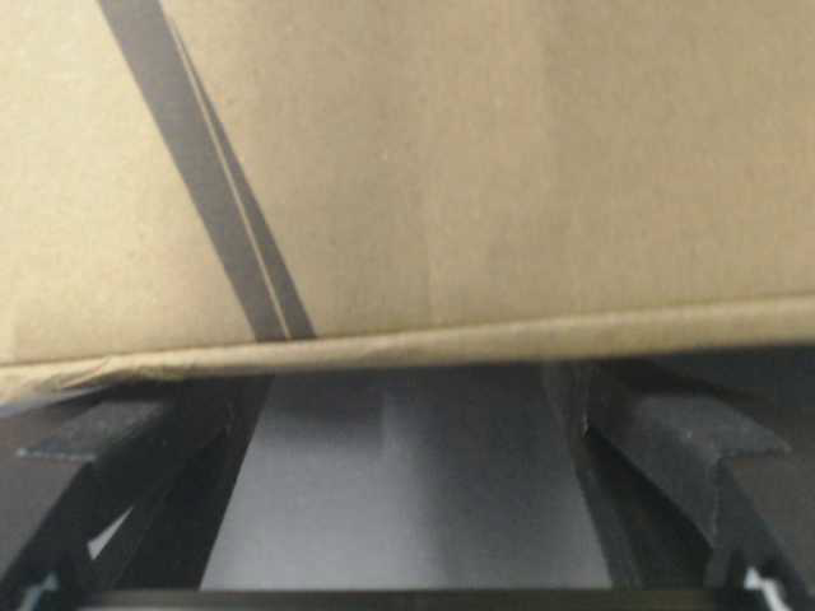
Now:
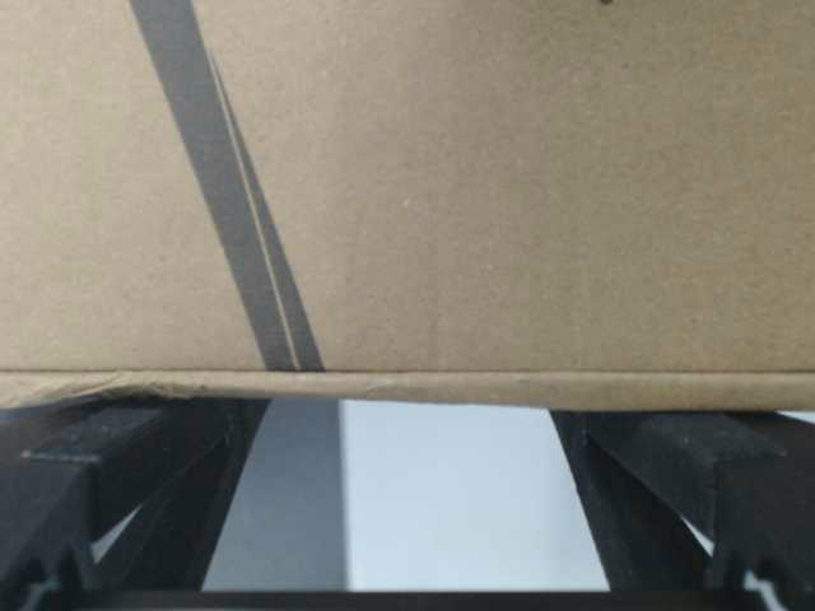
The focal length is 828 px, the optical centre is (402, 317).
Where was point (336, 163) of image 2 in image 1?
moved
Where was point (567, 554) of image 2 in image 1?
out of view
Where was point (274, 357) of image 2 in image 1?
moved
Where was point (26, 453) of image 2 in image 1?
on the gripper
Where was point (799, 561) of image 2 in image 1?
on the gripper
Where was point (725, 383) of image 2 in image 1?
moved
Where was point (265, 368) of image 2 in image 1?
moved
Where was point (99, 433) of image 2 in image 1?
on the gripper
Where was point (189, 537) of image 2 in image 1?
on the gripper
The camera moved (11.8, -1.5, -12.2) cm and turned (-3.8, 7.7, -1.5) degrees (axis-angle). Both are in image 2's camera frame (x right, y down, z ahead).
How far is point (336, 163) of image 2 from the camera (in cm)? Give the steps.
In image 1: it moved, so can't triangulate
Depth by eye ≈ 9.0 cm
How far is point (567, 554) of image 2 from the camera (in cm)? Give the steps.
In image 1: out of view, so can't triangulate
Depth by eye ≈ 32.3 cm
